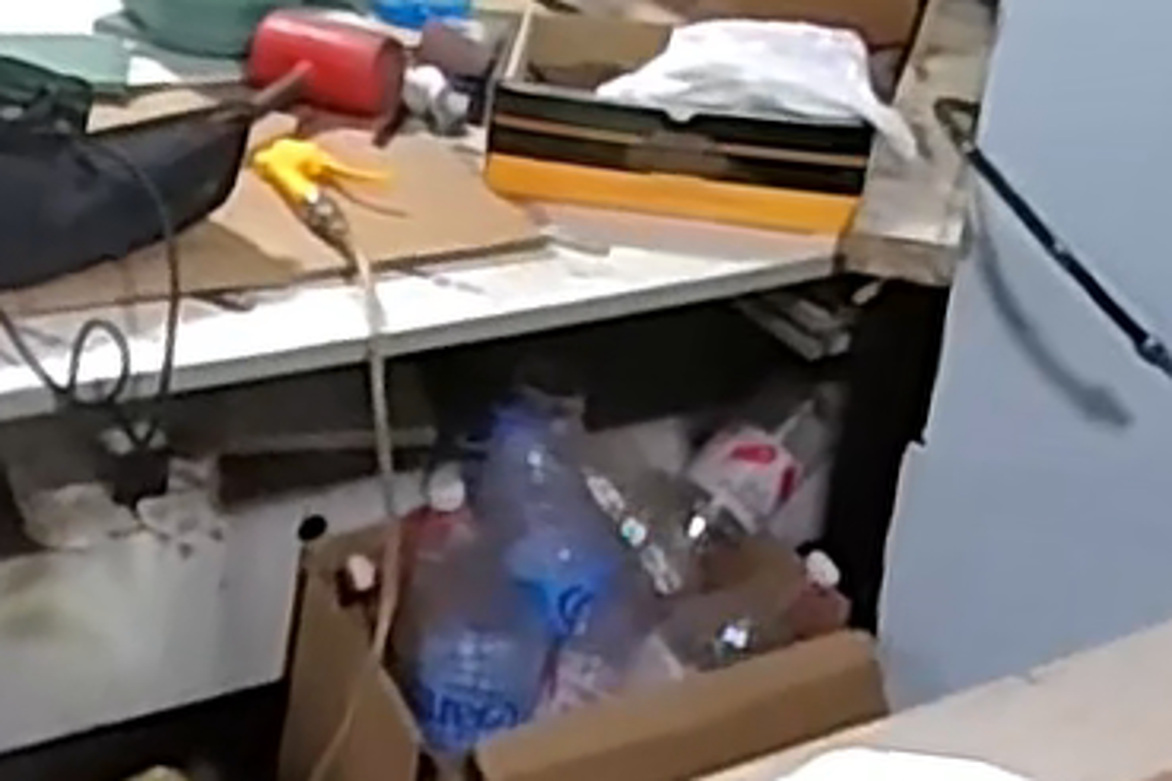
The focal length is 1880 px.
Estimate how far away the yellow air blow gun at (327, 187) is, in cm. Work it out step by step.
Opposite edges: (256, 148), (352, 252)
Physical size ≈ 11.2 cm
Apparent size = √((352 - 256)² + (252 - 148)²) = 142 px
Distance from the camera = focal length × physical size / apparent size = 1880 × 11.2 / 142 = 148.3 cm
